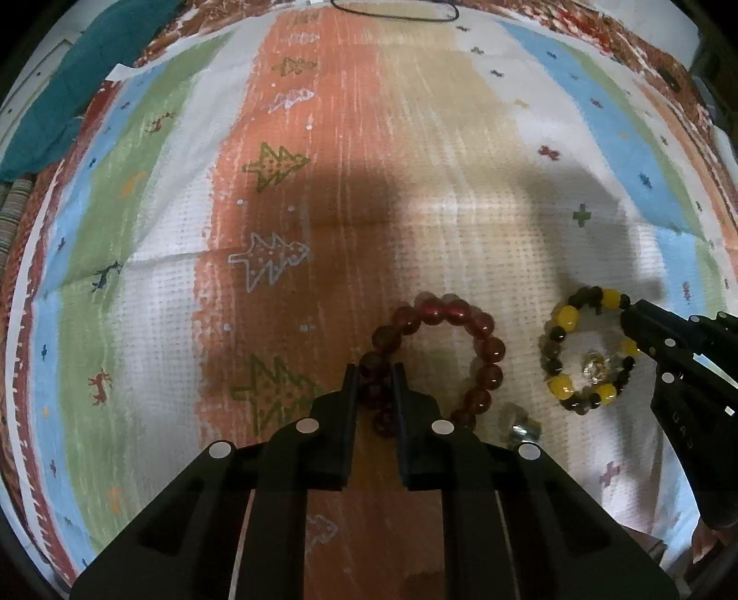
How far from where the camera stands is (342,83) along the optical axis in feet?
0.57

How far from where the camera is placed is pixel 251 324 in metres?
0.13

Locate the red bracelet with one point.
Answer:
(485, 350)

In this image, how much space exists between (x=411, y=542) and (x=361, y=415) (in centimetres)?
7.6

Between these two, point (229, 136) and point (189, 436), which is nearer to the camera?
point (189, 436)

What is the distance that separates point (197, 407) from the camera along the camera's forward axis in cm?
11.7

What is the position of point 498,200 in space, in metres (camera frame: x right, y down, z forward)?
(0.073, -0.061, 0.146)

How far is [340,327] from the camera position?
5.15 inches

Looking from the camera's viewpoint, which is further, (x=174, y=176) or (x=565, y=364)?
(x=174, y=176)

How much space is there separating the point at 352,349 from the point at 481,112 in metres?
0.19

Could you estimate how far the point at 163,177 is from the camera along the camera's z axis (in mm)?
154

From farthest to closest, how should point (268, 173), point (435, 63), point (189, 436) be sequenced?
point (435, 63) → point (268, 173) → point (189, 436)

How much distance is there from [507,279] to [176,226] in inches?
7.73

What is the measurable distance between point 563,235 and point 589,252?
2.2 centimetres

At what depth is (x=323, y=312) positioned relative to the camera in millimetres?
132

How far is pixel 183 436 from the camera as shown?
0.368ft

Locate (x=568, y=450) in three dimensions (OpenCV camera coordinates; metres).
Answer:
(0.109, 0.081, 0.116)

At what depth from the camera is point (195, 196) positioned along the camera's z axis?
0.15 m
